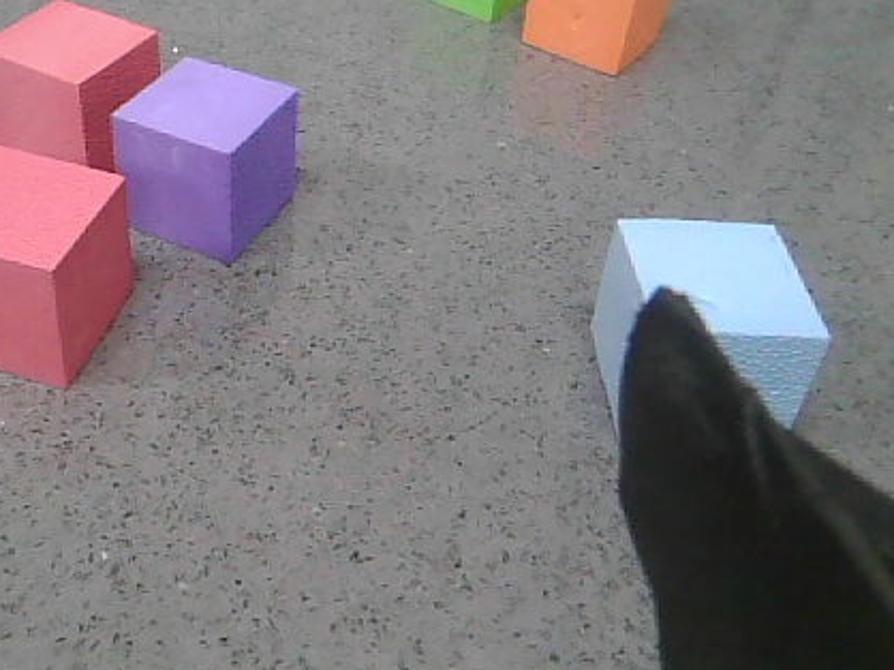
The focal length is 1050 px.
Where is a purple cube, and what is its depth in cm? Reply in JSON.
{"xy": [206, 138], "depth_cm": 43.4}
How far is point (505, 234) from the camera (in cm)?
48.5
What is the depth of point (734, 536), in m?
0.086
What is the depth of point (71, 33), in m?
0.501
